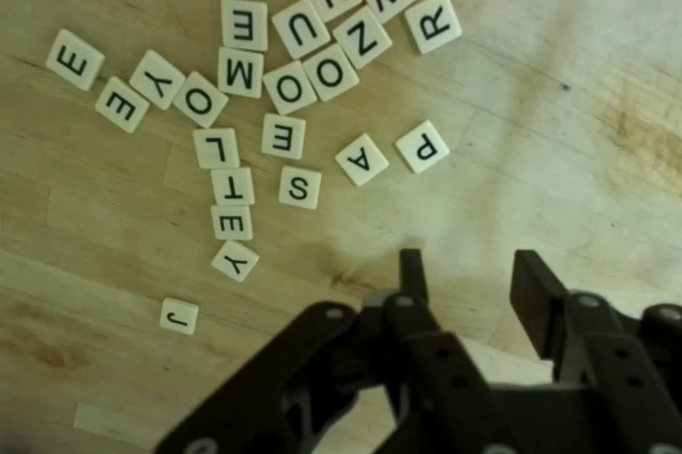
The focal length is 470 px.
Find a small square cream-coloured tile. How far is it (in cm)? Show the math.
Position in the image: (420, 146)
Endpoints: (405, 159), (439, 135)
Size in pixels = √((439 - 405)² + (159 - 135)²) = 42 px
Real size ≈ 1.9 cm
Depth = focal length · real size / size in pixels = 470 · 1.9 / 42 = 21.3 cm
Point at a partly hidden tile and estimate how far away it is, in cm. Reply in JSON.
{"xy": [122, 104], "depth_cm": 21.2}
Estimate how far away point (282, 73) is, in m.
0.204
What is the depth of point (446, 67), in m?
0.204
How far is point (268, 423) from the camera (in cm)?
8.4
